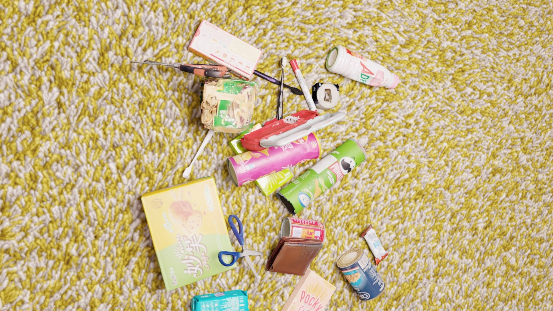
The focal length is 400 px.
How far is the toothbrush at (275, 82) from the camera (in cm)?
96.7
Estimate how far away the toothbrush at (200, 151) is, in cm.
91.0
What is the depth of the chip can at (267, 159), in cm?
90.2
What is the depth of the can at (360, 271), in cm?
98.8
